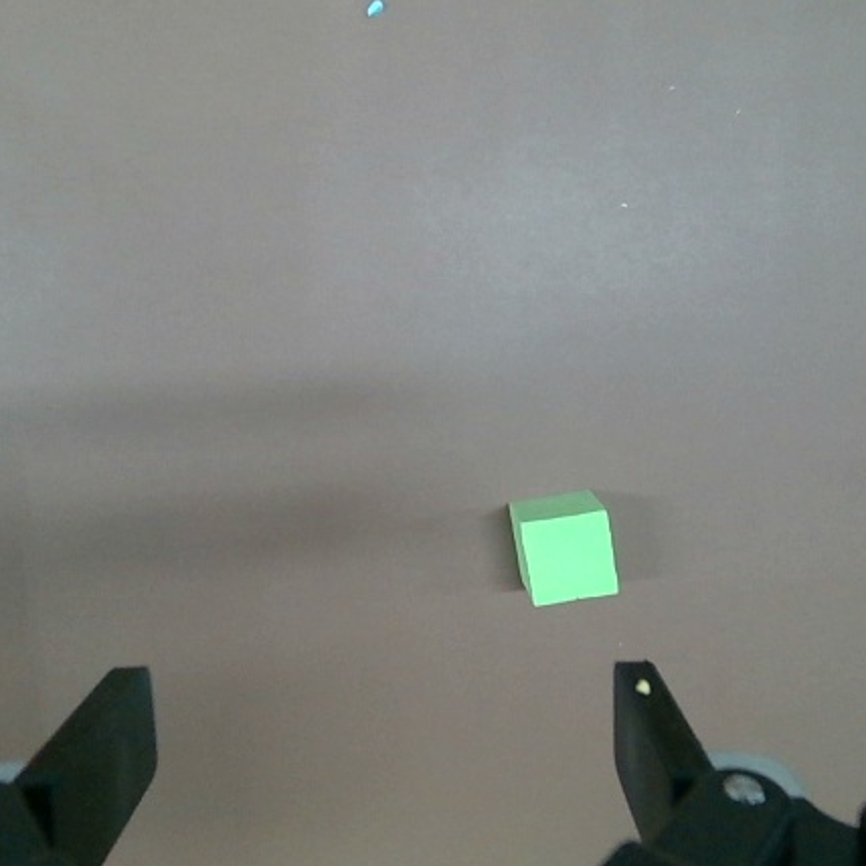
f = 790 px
the green cube at (561, 533) L-R distance from jaws = Right 9.7 cm.
the green cube at (561, 533) axial distance ahead of gripper = 35.5 cm.
